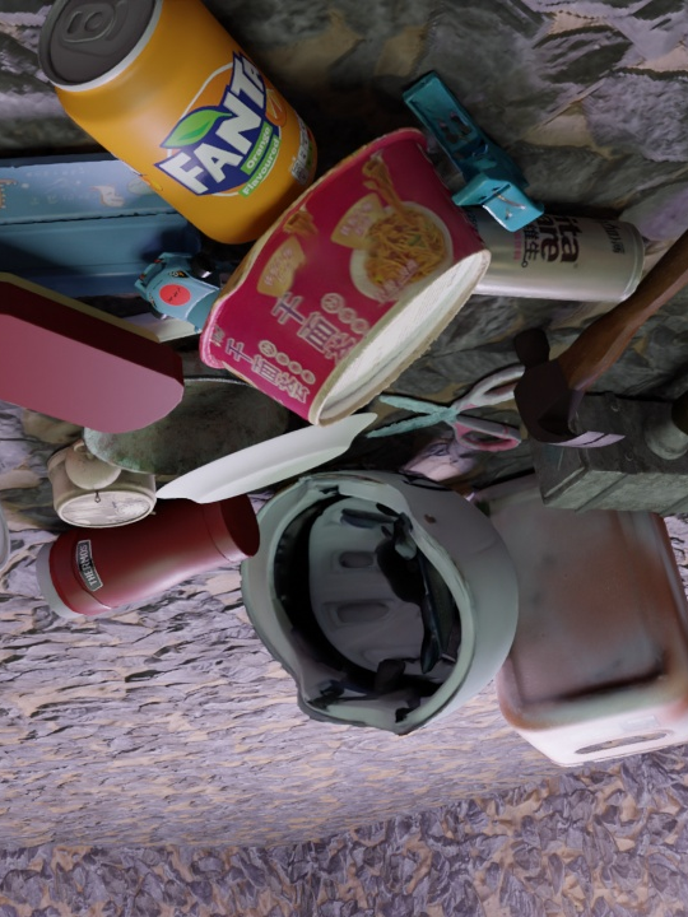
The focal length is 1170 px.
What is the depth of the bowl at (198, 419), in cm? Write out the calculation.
Opposite edges: (93, 454), (253, 388)
True size across the view ≈ 13.2 cm
Size in the image = √((253 − 93)² + (454 − 388)²) = 173 px
Distance = focal length × true size / size in the image = 1170 × 13.2 / 173 = 89.3 cm
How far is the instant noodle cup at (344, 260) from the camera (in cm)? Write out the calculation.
Opposite edges: (200, 359), (424, 135)
True size across the view ≈ 17.9 cm
Size in the image = √((424 − 200)² + (359 − 135)²) = 317 px
Distance = focal length × true size / size in the image = 1170 × 17.9 / 317 = 66.1 cm
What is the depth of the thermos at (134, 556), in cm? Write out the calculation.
Opposite edges: (39, 586), (256, 520)
True size across the view ≈ 21.2 cm
Size in the image = √((256 − 39)² + (586 − 520)²) = 227 px
Distance = focal length × true size / size in the image = 1170 × 21.2 / 227 = 109.3 cm
